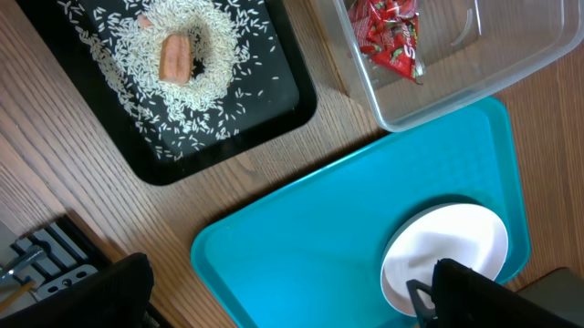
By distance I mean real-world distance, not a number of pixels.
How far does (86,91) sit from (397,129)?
0.266 m

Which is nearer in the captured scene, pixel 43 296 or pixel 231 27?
pixel 231 27

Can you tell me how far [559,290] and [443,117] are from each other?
35.9 cm

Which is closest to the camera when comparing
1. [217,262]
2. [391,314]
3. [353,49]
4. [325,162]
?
[353,49]

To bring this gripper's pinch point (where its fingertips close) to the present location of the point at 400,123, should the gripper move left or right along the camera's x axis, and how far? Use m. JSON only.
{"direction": "right", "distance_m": 0.087}

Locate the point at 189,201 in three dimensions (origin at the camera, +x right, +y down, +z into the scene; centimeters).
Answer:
(-11.8, 4.2, 33.6)

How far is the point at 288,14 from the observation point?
0.286 m

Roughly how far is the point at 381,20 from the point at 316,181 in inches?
7.11

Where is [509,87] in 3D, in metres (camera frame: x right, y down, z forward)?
(0.258, -0.092, 0.350)

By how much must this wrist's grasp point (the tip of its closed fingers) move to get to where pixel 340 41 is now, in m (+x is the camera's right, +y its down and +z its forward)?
(0.045, -0.149, 0.179)

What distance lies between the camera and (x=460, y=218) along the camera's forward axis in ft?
1.306

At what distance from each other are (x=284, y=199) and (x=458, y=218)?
9.46 inches

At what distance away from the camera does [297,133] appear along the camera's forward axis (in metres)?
0.328

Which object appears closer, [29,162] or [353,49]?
[353,49]

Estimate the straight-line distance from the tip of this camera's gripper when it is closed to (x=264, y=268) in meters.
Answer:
0.305

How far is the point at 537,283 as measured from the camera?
1.558ft

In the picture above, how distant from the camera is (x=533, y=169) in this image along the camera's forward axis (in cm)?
39.7

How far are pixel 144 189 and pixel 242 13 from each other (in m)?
0.209

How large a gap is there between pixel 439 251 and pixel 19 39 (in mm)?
526

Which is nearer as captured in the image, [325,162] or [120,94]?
[120,94]

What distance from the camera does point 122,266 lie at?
8.0 cm

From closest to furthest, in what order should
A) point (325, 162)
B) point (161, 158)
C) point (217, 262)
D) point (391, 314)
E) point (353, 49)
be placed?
1. point (353, 49)
2. point (161, 158)
3. point (325, 162)
4. point (217, 262)
5. point (391, 314)

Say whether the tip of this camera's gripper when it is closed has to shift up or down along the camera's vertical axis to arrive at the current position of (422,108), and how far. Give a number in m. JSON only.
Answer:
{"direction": "up", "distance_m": 0.081}

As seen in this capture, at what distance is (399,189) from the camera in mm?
372

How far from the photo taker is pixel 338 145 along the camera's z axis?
13.42 inches

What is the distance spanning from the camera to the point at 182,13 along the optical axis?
26.6cm

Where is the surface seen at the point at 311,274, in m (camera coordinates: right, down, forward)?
(0.024, 0.147, 0.396)
